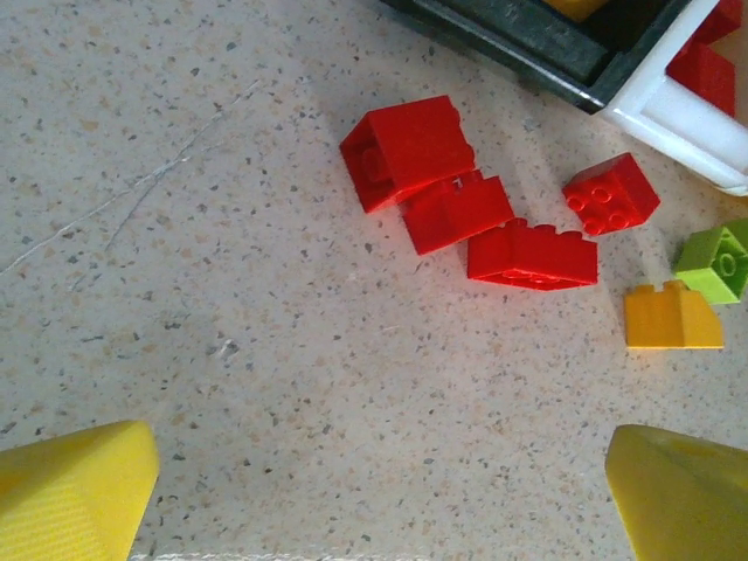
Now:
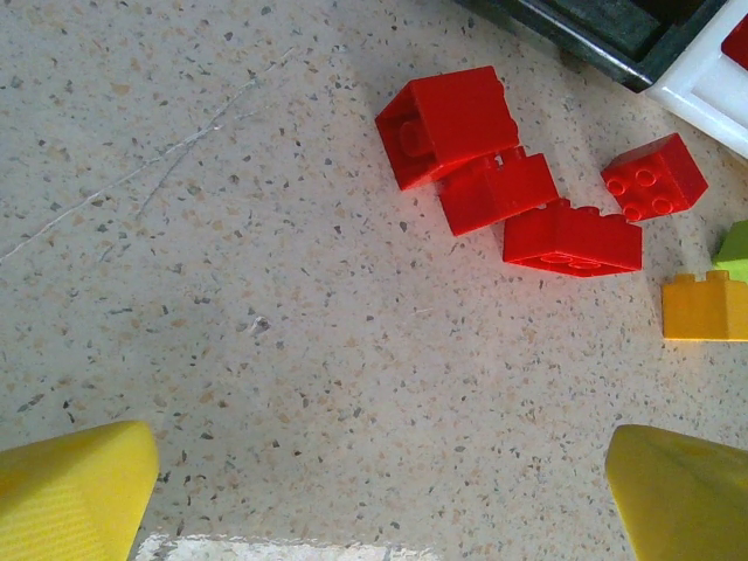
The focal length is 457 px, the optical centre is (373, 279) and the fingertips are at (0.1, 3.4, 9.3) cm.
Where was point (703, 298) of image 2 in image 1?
[661, 308]
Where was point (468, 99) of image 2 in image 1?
[424, 128]
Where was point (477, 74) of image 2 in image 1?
[433, 103]
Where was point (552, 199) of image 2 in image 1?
[509, 218]
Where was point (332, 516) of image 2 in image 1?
[303, 530]
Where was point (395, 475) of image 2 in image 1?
[365, 488]
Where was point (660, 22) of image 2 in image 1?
[607, 50]
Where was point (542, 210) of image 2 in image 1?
[502, 229]
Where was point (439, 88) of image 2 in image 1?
[396, 117]
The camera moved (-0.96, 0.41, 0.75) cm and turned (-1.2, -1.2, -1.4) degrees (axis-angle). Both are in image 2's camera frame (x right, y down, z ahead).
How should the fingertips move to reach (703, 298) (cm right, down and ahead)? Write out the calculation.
In image 1: (661, 308)
Lens distortion: small
Corrected for the turn = (661, 308) rotated by (1.2, 1.2, 1.4) degrees = (673, 306)
Disparity in x = 673 - 703 = -30 px
Pixels from centre = 673 - 373 = 300 px
Depth = (focal length * move right - pixels from centre * move ahead) / disparity = (457 * (-0.96) - 300 * 0.75) / (-30) = (-438.72 - 225) / (-30) = -663.72 / (-30) = 22.1 cm
Right of the camera ≈ 16.2 cm
Down from the camera ≈ 0.9 cm
Offset = (right, down, depth) - fingertips = (16.2, 0.9, 22.1) - (0.1, 3.4, 9.3) = (16.1, -2.5, 12.8) cm
Between the fingers? no
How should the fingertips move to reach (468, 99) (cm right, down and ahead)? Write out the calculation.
In image 1: (424, 128)
Lens distortion: small
Corrected for the turn = (424, 128) rotated by (1.2, 1.2, 1.4) degrees = (438, 118)
Disparity in x = 438 - 468 = -30 px
Pixels from centre = 438 - 373 = 65 px
Depth = (focal length * move right - pixels from centre * move ahead) / disparity = (457 * (-0.96) - 65 * 0.75) / (-30) = (-438.72 - 48.75) / (-30) = -487.47 / (-30) = 16.2 cm
Right of the camera = (x - centre x) * depth / focal length = (468 - 373) * 16.2 / 457 = 3.4 cm
Down from the camera = (y - centre y) * depth / focal length = (99 - 279) * 16.2 / 457 = -6.4 cm
Offset = (right, down, depth) - fingertips = (3.4, -6.4, 16.2) - (0.1, 3.4, 9.3) = (3.3, -9.8, 6.9) cm
Between the fingers? no
